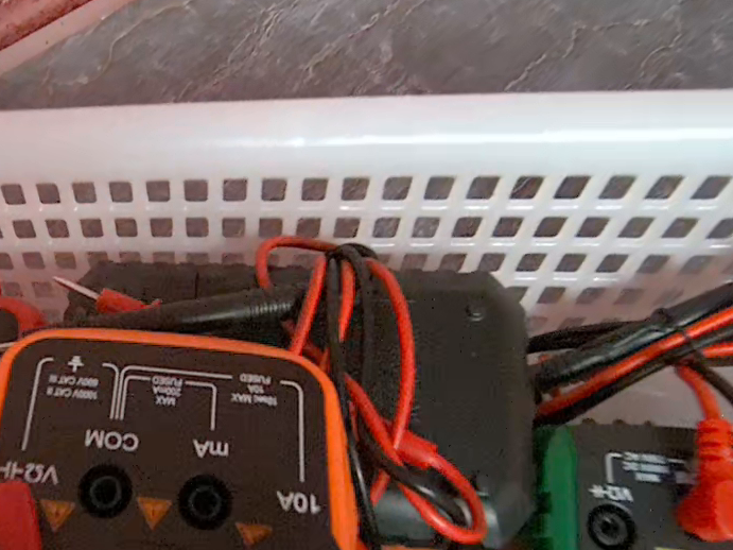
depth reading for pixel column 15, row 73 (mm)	303
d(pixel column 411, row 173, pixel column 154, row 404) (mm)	94
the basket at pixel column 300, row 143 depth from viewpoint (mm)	190
